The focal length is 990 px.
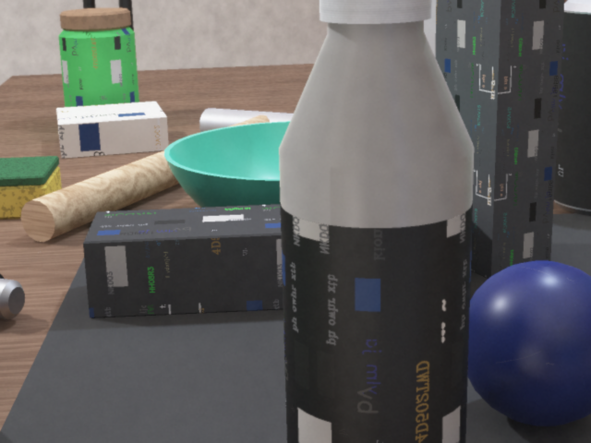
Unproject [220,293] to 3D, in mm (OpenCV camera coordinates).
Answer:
(-34, 33, 453)

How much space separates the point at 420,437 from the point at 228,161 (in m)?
0.371

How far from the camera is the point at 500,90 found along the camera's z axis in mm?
462

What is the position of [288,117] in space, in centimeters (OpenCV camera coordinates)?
(-0.5, -8.2, 78.1)

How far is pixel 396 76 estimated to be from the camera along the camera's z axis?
257mm

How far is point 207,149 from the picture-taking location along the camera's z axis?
0.618 meters

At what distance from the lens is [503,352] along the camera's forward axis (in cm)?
32.5

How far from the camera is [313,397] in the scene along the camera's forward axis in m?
0.280

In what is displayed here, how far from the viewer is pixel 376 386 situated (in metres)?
0.271

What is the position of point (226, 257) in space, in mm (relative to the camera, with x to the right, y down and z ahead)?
(-31, 16, 448)

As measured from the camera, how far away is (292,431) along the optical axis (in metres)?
0.294

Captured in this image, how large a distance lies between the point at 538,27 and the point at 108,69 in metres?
0.469

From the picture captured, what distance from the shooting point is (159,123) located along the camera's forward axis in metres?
0.783

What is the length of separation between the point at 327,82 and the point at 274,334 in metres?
0.190

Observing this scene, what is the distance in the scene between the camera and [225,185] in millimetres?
513
